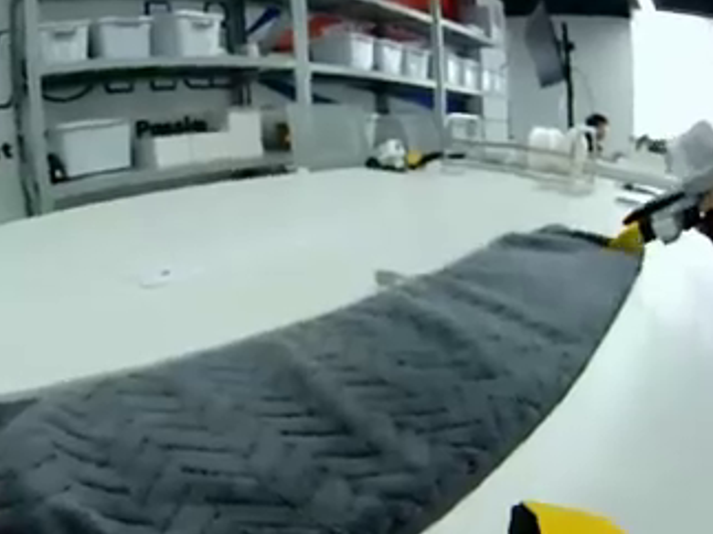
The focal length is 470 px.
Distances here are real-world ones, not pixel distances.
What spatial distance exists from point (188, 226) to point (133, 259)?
0.554ft

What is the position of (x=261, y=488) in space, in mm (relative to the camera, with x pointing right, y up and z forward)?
(-33, -85, 163)

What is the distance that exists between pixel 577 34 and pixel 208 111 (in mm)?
5097

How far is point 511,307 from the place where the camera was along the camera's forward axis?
353 mm

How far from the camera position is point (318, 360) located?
26.7cm

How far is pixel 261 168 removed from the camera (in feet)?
9.765

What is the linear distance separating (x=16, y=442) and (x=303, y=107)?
245.9 cm

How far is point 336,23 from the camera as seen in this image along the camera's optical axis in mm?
3500

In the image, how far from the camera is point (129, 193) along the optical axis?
97.62 inches

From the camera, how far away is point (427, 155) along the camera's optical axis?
1416 millimetres

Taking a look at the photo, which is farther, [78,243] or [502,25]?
[502,25]

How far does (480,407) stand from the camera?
0.229 meters

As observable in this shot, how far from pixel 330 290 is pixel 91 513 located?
0.956ft

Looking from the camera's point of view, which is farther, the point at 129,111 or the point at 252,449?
the point at 129,111

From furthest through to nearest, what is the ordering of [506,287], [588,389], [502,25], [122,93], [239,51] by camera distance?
[502,25]
[239,51]
[122,93]
[506,287]
[588,389]

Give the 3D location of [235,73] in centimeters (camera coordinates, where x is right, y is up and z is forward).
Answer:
(-74.4, 130.1, 286.8)

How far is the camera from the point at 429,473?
7.09 inches

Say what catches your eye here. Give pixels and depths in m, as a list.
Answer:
- grey towel (277,431): 0.200 m
